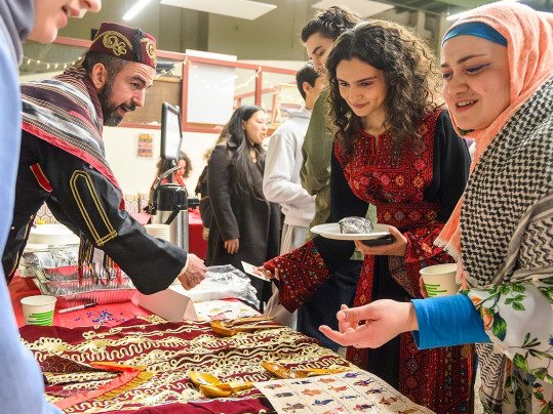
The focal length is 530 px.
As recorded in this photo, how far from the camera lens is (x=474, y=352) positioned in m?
1.73

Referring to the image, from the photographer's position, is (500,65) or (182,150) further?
(182,150)

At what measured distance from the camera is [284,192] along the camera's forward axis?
3070 mm

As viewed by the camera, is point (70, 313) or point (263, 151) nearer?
point (70, 313)

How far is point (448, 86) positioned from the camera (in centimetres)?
128

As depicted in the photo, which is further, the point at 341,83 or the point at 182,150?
the point at 182,150

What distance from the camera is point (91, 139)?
4.80 feet

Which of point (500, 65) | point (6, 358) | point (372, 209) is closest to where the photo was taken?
point (6, 358)

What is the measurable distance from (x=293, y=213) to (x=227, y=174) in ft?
2.25

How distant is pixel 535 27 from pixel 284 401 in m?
0.95

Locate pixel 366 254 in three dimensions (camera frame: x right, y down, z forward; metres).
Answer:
(0.30, 0.16, 1.84)

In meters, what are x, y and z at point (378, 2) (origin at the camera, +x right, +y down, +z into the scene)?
(2.33, -4.78, 12.69)

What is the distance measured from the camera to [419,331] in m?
1.03

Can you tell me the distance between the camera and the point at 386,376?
1749mm

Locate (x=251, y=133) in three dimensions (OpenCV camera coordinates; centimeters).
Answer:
(-18, -51, 369)

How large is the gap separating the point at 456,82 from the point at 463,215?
0.31 metres

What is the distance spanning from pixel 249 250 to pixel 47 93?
7.71 ft

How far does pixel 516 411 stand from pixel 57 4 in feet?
3.90

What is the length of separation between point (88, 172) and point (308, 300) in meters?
1.00

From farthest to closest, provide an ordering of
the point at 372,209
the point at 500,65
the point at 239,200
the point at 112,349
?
the point at 239,200 > the point at 372,209 > the point at 112,349 > the point at 500,65

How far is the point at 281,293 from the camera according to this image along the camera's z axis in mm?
1862

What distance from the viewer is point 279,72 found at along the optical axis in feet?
20.2

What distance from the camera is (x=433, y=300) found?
1.04 metres
